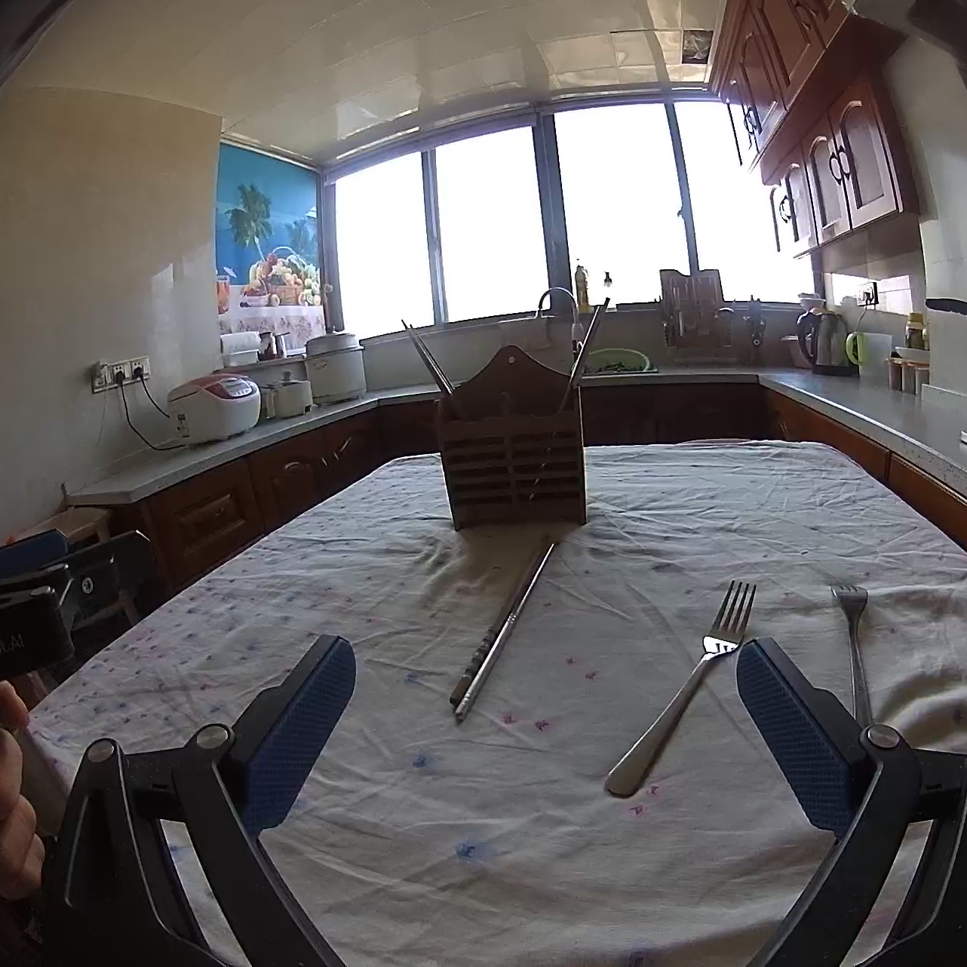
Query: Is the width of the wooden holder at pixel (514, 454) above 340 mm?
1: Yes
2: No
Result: 2
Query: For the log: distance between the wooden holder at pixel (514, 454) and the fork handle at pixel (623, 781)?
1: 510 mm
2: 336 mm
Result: 2
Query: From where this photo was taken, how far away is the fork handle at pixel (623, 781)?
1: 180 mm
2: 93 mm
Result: 1
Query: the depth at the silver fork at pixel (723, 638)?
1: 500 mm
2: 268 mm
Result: 2
